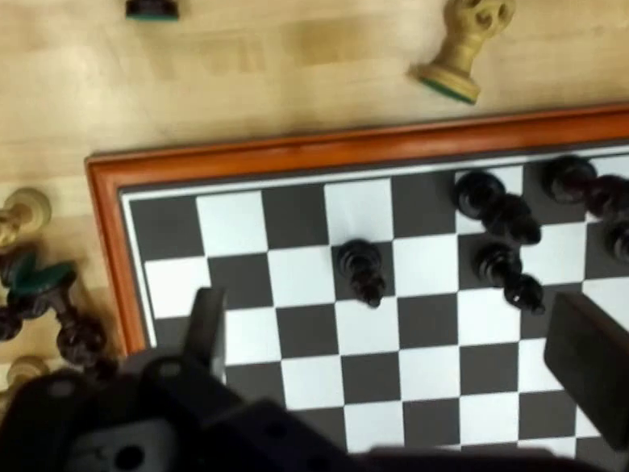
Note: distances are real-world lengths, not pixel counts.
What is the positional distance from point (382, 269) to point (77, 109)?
21.5 cm

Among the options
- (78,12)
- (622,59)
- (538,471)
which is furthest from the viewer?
(622,59)

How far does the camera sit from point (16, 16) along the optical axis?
344 millimetres

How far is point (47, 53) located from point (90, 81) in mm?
29

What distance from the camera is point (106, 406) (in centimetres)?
10.7

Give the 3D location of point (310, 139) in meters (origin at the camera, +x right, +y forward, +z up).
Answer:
(-0.003, 0.359, 0.059)

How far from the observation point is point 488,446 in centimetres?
42.0

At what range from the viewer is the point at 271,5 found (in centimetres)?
35.0

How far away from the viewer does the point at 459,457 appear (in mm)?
95

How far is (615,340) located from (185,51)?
29.5 centimetres

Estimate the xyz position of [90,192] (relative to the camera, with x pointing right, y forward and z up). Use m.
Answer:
(-0.139, 0.361, 0.027)

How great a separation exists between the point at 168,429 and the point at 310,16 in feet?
0.980

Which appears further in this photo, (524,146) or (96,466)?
(524,146)

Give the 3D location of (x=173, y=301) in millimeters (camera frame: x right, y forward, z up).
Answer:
(-92, 379, -42)

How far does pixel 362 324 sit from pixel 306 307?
0.128 feet

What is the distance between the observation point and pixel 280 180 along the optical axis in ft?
1.184

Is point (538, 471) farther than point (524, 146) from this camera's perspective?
No

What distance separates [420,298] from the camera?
15.21 inches

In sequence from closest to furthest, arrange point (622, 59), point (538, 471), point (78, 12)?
point (538, 471) < point (78, 12) < point (622, 59)

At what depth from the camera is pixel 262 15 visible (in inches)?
13.83

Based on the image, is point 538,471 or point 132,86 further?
point 132,86

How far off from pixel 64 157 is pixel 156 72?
0.081 metres

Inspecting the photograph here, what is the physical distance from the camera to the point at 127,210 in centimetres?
36.1
